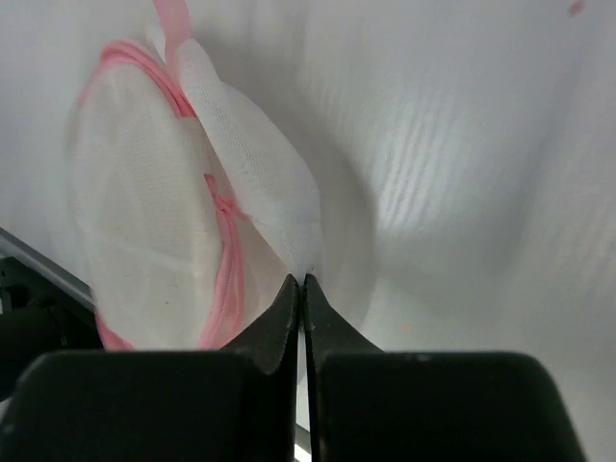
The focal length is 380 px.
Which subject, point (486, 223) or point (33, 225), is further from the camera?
point (33, 225)

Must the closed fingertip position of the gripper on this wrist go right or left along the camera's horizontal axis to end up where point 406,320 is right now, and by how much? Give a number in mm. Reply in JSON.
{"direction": "right", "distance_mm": 44}

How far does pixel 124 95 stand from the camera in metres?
0.20

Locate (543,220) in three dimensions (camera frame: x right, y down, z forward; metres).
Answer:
(0.080, -0.004, 0.126)

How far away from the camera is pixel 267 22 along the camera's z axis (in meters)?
0.17

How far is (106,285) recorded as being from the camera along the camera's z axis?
0.24 m

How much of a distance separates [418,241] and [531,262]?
0.04 metres

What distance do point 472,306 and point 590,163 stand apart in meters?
0.06

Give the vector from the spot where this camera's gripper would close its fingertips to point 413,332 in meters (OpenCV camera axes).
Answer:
(0.047, 0.022, 0.009)

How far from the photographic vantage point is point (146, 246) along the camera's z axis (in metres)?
0.21

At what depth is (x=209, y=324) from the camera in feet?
0.62

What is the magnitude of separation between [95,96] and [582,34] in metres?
0.23

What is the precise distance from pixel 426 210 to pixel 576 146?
5.1cm

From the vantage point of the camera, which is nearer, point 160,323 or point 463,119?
point 463,119

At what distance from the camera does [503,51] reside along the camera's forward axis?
12.3 centimetres

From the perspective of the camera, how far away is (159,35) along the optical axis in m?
0.19

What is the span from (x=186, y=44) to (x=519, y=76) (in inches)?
5.18

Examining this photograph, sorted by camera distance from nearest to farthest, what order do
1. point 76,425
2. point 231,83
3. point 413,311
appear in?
1. point 76,425
2. point 413,311
3. point 231,83

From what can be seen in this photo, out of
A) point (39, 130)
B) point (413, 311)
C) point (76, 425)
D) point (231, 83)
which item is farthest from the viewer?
point (39, 130)

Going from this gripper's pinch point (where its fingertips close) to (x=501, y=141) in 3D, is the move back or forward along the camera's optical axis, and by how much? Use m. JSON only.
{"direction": "back", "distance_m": 0.021}

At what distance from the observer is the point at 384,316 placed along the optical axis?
163mm

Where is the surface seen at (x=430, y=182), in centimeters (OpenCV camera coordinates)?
(4.7, -1.9, 14.3)

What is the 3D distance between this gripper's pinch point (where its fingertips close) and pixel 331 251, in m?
0.03

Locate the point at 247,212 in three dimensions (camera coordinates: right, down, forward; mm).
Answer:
(-23, -8, 150)

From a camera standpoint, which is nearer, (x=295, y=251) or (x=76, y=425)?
(x=76, y=425)

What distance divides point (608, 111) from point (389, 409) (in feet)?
0.42

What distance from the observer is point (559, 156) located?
12.0 centimetres
